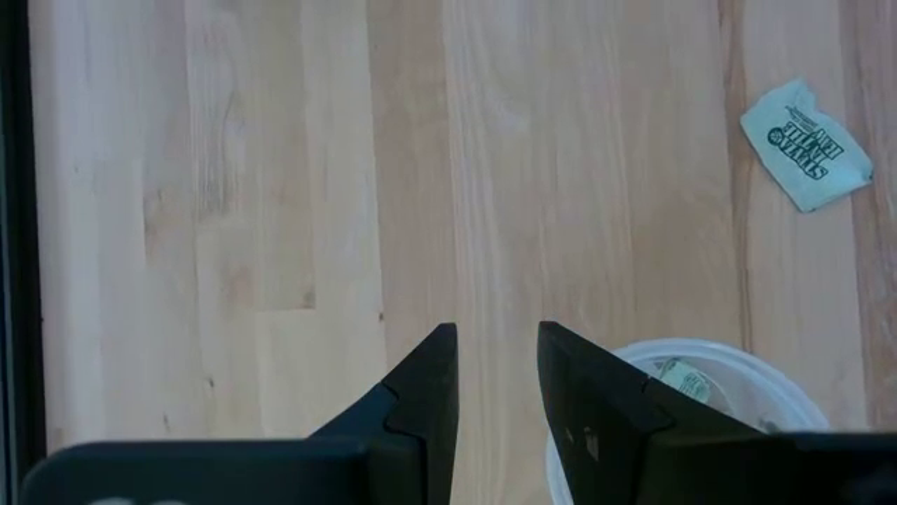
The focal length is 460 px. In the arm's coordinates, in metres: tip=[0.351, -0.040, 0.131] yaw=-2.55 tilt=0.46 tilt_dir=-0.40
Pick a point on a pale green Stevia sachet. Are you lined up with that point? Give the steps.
Pale green Stevia sachet: at (815, 159)
Going straight down, the gripper lands at: (541, 302)
Error right in the picture ≈ 0.125 m
Error up in the picture ≈ 0.068 m
Picture right, in the arm's axes = (cos(yaw), sin(yaw)) = (cos(-2.55), sin(-2.55)) = (-0.830, -0.558)
Picture up, in the arm's axes = (-sin(yaw), cos(yaw)) = (0.558, -0.830)
Move = error right · picture right + error up · picture up = 0.125 · (-0.830, -0.558) + 0.068 · (0.558, -0.830) = (-0.066, -0.126) m
Goal = tip + move = (0.351, -0.040) + (-0.066, -0.126) = (0.285, -0.166) m
Distance to move = √((-0.066)² + (-0.126)²) = 0.142 m
Lined up (within 0.02 m)? 0.142 ≥ 0.02, so no
